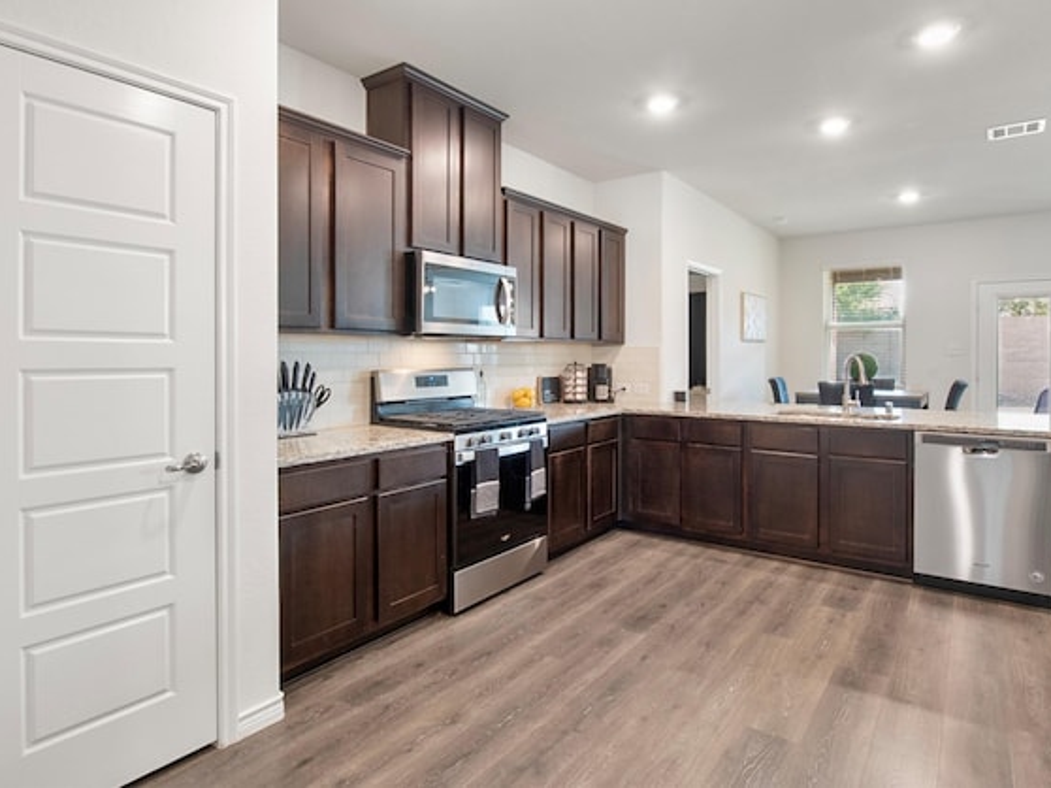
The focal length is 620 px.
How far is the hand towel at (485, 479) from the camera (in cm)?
311.4
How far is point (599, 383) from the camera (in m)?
5.035
